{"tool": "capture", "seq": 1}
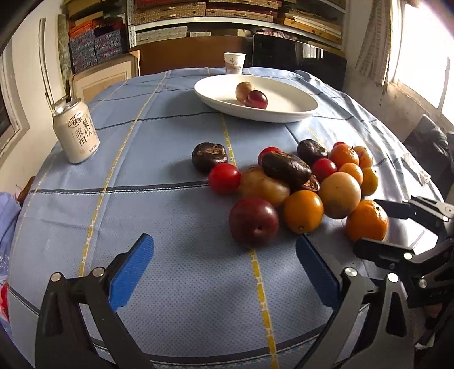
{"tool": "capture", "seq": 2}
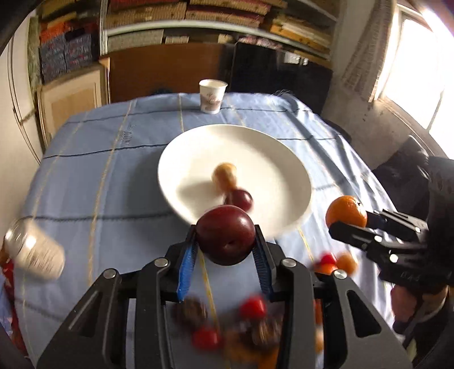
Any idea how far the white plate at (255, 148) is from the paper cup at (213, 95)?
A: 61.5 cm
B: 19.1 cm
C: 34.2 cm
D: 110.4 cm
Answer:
B
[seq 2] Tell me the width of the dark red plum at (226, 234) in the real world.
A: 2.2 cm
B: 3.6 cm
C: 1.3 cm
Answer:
B
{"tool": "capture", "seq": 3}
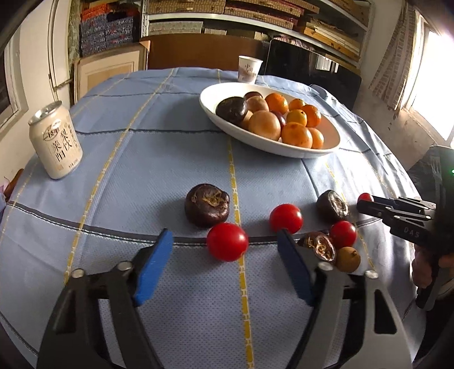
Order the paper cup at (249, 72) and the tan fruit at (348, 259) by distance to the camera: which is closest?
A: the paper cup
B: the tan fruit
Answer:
B
